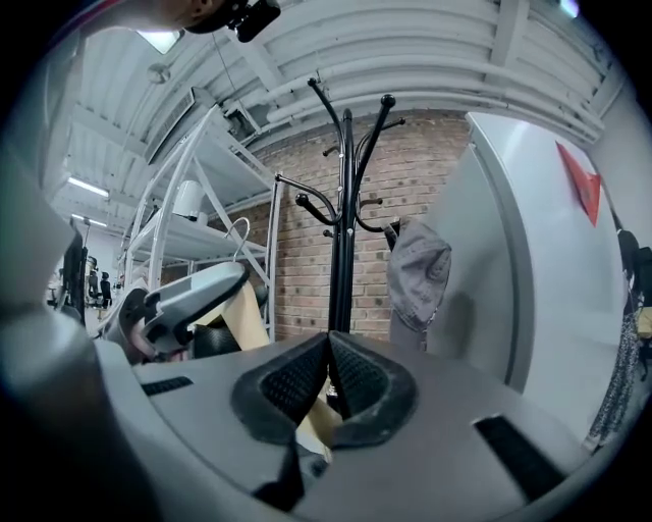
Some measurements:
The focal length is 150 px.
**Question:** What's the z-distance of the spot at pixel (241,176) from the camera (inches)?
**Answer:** 32.1

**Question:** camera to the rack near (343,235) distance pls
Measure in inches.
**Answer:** 12.8

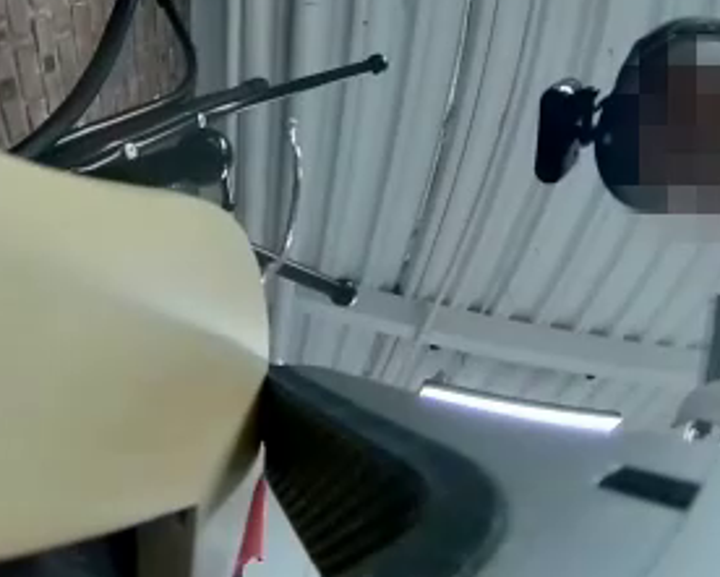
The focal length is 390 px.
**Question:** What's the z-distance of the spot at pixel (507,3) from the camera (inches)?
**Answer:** 49.6

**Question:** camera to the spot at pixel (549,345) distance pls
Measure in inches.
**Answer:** 85.6

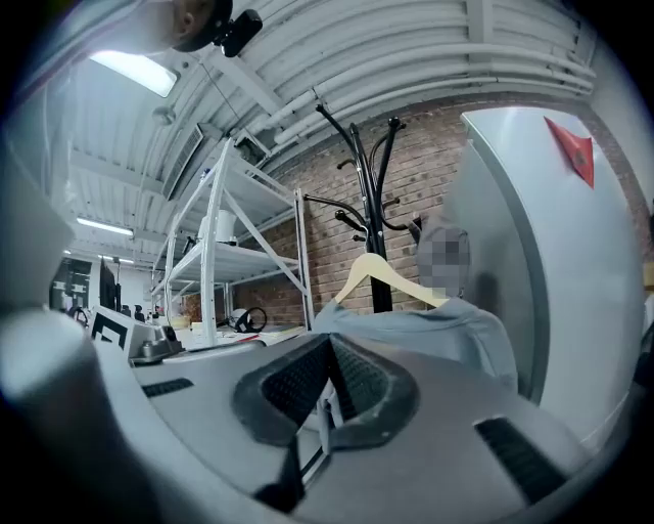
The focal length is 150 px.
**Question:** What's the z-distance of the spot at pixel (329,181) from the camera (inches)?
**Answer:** 43.2

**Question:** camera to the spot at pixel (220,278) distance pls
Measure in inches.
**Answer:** 46.4

